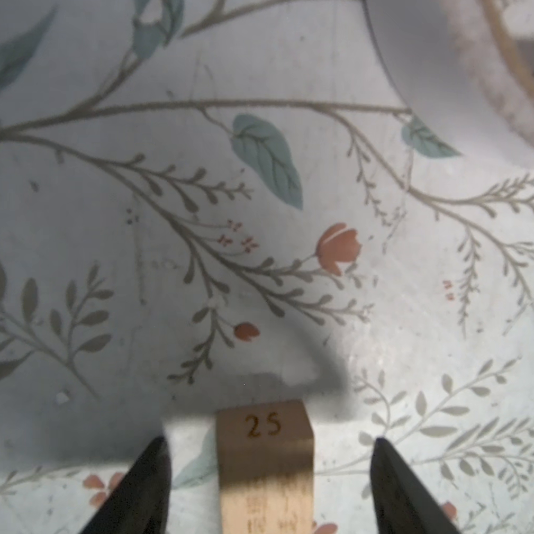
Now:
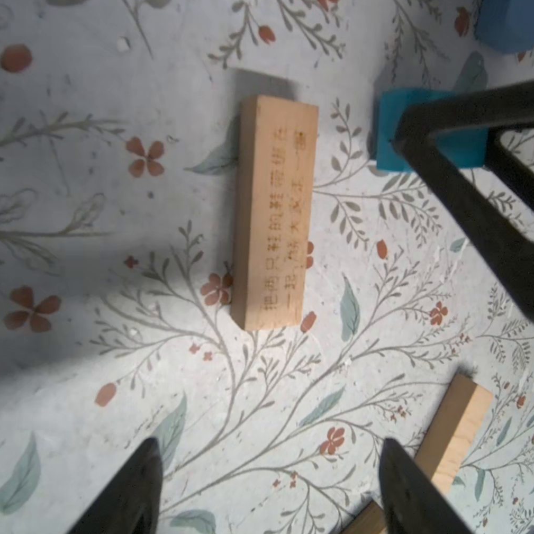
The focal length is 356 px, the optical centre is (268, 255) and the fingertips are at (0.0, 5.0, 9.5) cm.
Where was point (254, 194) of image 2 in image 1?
out of view
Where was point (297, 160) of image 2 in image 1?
[284, 501]
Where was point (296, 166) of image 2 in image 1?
[283, 507]
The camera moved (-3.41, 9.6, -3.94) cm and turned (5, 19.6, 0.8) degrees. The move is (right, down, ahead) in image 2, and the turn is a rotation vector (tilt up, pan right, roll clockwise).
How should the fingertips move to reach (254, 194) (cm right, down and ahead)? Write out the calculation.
In image 1: out of view, so can't triangulate
Estimated depth: about 11.7 cm
Right of the camera = (x - centre x) * depth / focal length = (254 - 268) * 11.7 / 356 = -0.5 cm
Down from the camera = (y - centre y) * depth / focal length = (194 - 255) * 11.7 / 356 = -2.0 cm
From the fingertips = (right, down, depth) - fingertips = (-0.5, -2.0, 11.7) - (0.0, 5.0, 9.5) = (-0.5, -7.0, 2.2) cm
Between the fingers? no
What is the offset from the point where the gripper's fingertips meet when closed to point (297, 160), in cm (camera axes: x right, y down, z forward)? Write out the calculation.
In image 1: (284, 501)
Lens distortion: small
Corrected for the turn = (284, 501) rotated by (-5, -19.6, -0.8) degrees = (160, 563)
Parallax in y = 563 - 160 = 403 px
Pixels from centre = 563 - 255 = 308 px
Depth = (focal length * move down - pixels from centre * move ahead) / parallax = (356 * 9.6 - 308 * (-3.94)) / 403 = (3417.6 - (-1213.52)) / 403 = 4631.12 / 403 = 11.5 cm
Right of the camera: about 0.9 cm
Down from the camera: about -2.9 cm
From the fingertips = (right, down, depth) - fingertips = (0.9, -2.9, 11.5) - (0.0, 5.0, 9.5) = (0.9, -7.9, 2.0) cm
Between the fingers? no
